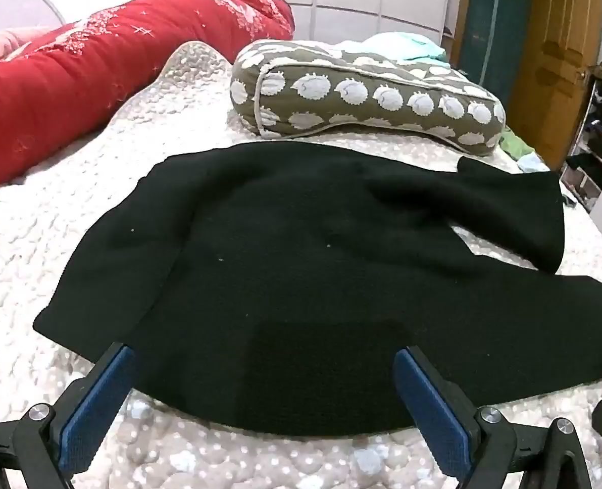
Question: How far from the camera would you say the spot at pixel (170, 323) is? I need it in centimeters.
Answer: 15.7 centimeters

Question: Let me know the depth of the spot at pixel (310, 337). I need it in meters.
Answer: 0.167 meters

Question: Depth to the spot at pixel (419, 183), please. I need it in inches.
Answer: 10.2 inches

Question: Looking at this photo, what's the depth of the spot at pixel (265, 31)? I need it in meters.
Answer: 0.814 meters

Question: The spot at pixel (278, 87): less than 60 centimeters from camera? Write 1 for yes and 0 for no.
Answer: 1

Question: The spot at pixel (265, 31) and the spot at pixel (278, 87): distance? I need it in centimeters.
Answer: 68.9 centimeters

